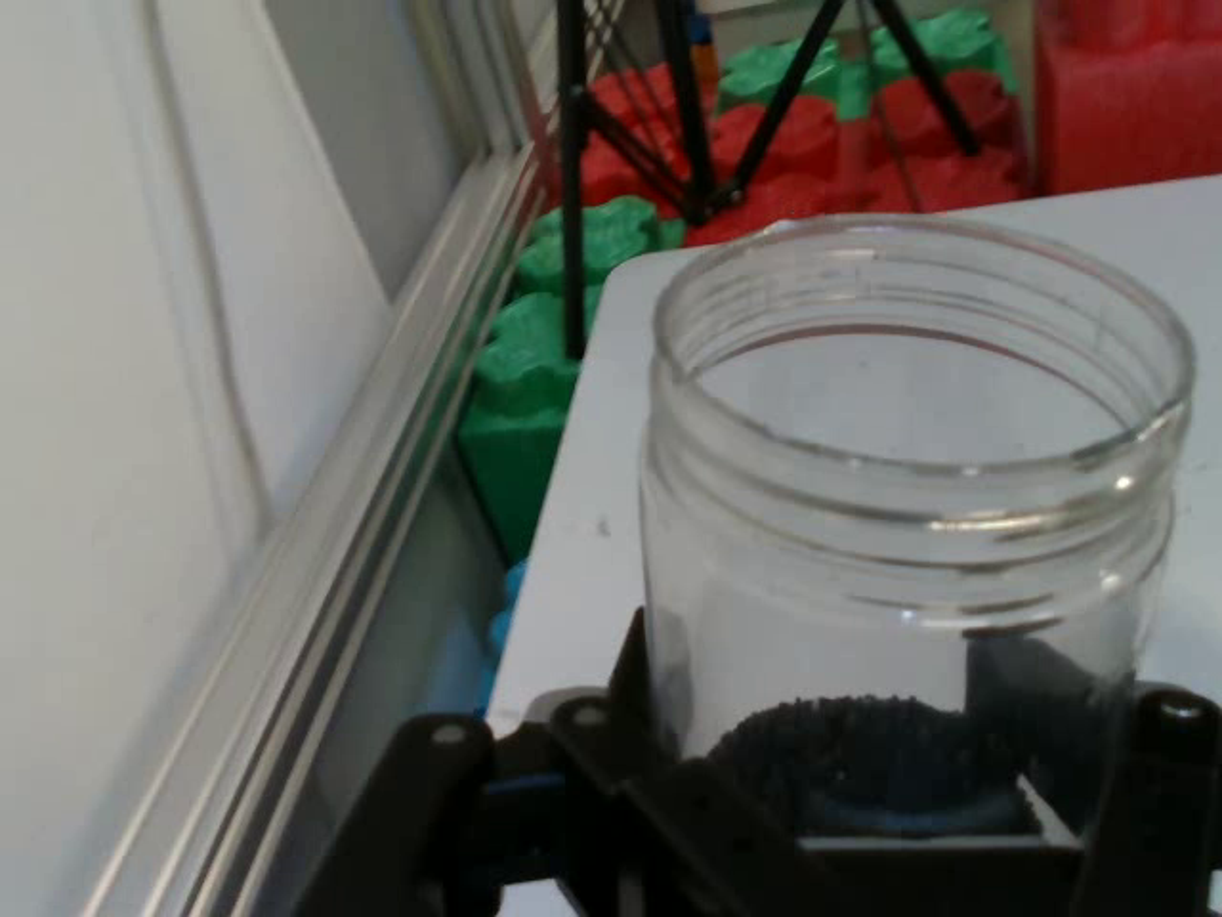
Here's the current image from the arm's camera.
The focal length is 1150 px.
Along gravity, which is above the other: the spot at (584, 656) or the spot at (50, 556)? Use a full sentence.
The one that's higher is the spot at (50, 556).

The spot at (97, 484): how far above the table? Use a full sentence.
The spot at (97, 484) is 103 mm above the table.

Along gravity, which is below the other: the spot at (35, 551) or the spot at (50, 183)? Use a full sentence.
The one that's lower is the spot at (35, 551).

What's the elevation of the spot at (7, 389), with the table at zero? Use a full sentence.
Measured up from the table, the spot at (7, 389) is at 175 mm.

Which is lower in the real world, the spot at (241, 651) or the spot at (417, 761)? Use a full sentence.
Of the spot at (241, 651) and the spot at (417, 761), the spot at (241, 651) is lower.

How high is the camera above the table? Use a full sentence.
The camera is 402 mm above the table.

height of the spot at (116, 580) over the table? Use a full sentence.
Measured up from the table, the spot at (116, 580) is at 58 mm.

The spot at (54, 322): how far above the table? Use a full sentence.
The spot at (54, 322) is 181 mm above the table.

